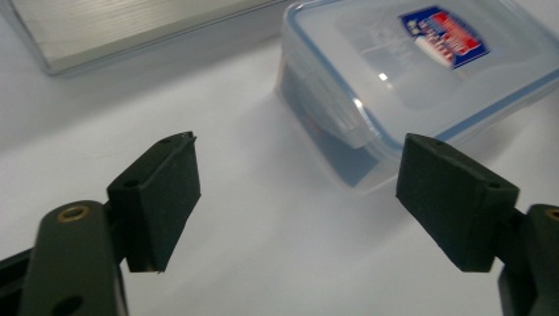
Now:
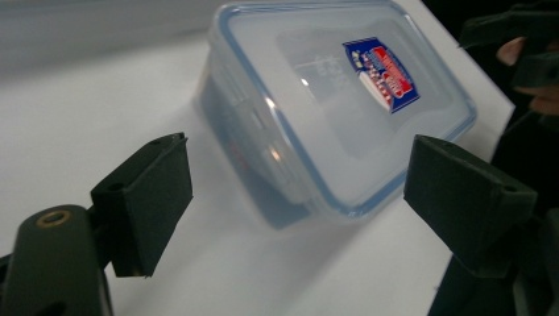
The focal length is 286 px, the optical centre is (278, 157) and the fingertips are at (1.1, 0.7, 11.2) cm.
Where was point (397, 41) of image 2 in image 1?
[463, 4]
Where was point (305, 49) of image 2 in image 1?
[361, 26]
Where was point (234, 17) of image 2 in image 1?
[299, 12]
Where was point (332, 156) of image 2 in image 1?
[389, 106]
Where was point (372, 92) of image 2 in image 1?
[430, 53]
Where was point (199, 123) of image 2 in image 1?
[280, 105]
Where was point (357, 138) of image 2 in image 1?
[415, 91]
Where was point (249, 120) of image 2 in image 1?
[316, 87]
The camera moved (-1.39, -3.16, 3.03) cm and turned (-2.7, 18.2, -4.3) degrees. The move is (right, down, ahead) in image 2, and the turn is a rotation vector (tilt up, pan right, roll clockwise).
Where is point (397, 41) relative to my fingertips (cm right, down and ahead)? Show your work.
In image 1: (463, 4)
Lens distortion: small
With the camera's turn undone = (463, 4) rotated by (2.7, -18.2, 4.3) degrees = (365, 19)
Parallax in x = 365 - 397 = -32 px
Pixels from centre = 365 - 278 = 87 px
Depth = (focal length * move right - pixels from centre * move ahead) / parallax = (286 * (-1.39) - 87 * 3.03) / (-32) = (-397.54 - 263.61) / (-32) = -661.15 / (-32) = 20.7 cm
Right of the camera = (x - centre x) * depth / focal length = (397 - 278) * 20.7 / 286 = 8.6 cm
Down from the camera = (y - centre y) * depth / focal length = (41 - 157) * 20.7 / 286 = -8.4 cm
Offset = (right, down, depth) - fingertips = (8.6, -8.4, 20.7) - (1.1, 0.7, 11.2) = (7.5, -9.1, 9.5) cm
Would the fingertips close on that exact spot? no
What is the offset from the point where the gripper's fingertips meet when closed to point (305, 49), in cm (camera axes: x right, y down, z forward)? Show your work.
In image 1: (361, 26)
Lens distortion: small
With the camera's turn undone = (361, 26) rotated by (2.7, -18.2, 4.3) degrees = (279, 19)
Parallax in y = 19 - 49 = -30 px
Pixels from centre = 19 - 157 = -138 px
Depth = (focal length * move down - pixels from centre * move ahead) / parallax = (286 * (-3.16) - (-138) * 3.03) / (-30) = (-903.76 - (-418.14)) / (-30) = -485.62 / (-30) = 16.2 cm
Right of the camera = (x - centre x) * depth / focal length = (305 - 278) * 16.2 / 286 = 1.5 cm
Down from the camera = (y - centre y) * depth / focal length = (49 - 157) * 16.2 / 286 = -6.1 cm
Offset = (right, down, depth) - fingertips = (1.5, -6.1, 16.2) - (1.1, 0.7, 11.2) = (0.4, -6.8, 5.0) cm
Would the fingertips close on that exact spot? no
